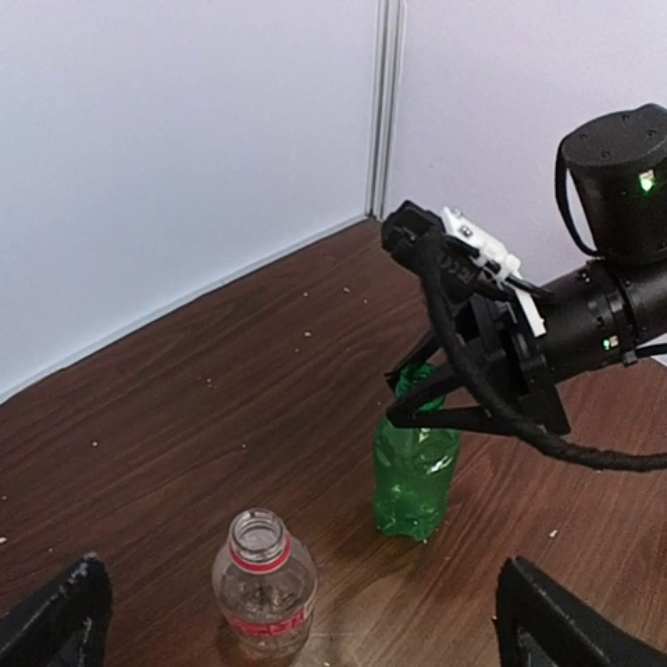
> Is the gripper more to the left than the green bottle @ x=414, y=459 is?
(A) Yes
(B) No
A
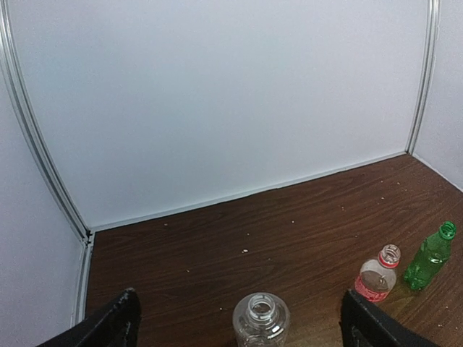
> Is the gripper more to the left than the bottle @ x=261, y=314 is?
(A) Yes
(B) No
A
